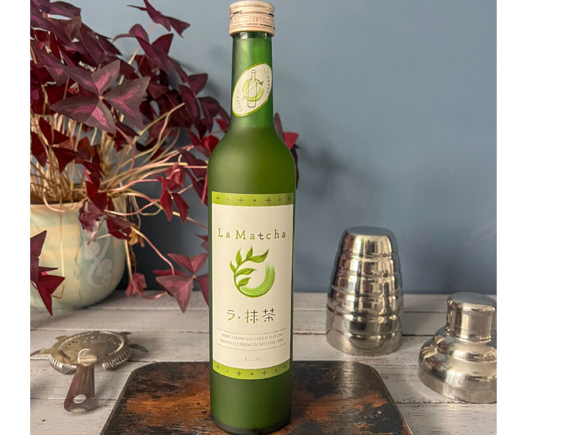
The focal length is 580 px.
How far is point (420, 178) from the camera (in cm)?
69.0
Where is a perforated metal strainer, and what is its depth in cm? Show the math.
Pixel: (85, 362)
Edge pixels: (63, 404), (127, 332)
Size in pixels = sqrt((127 - 63)**2 + (404 - 332)**2) = 96 px
Actual size ~ 8.7 cm
Depth = focal length * actual size / size in pixels = 580 * 8.7 / 96 = 52.6 cm
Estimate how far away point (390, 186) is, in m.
0.692
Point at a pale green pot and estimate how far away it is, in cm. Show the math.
Pixel: (75, 257)
Edge pixels: (41, 204), (99, 300)
Size in pixels = sqrt((99 - 41)**2 + (300 - 204)**2) = 112 px
Actual size ~ 12.0 cm
Depth = focal length * actual size / size in pixels = 580 * 12.0 / 112 = 62.1 cm
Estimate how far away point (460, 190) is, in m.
0.694
